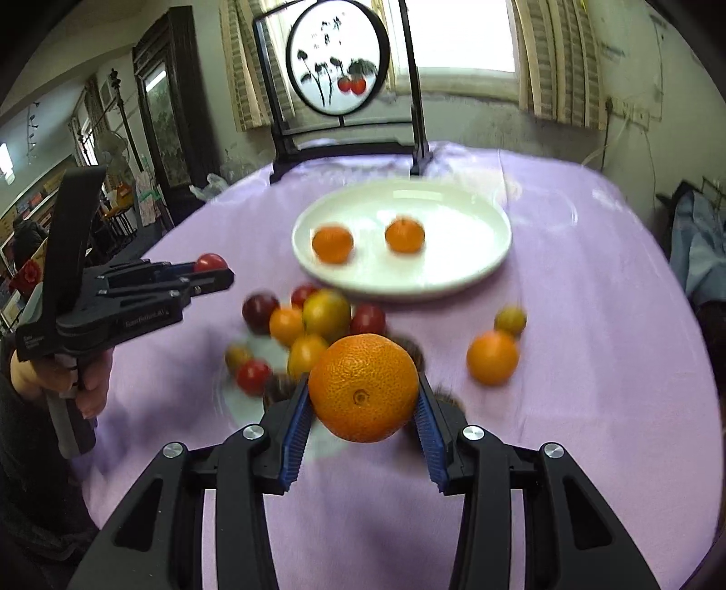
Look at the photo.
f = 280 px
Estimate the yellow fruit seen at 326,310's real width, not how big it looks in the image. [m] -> 0.039
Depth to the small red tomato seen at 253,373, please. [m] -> 0.199
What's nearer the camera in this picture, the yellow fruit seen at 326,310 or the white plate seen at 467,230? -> yellow fruit
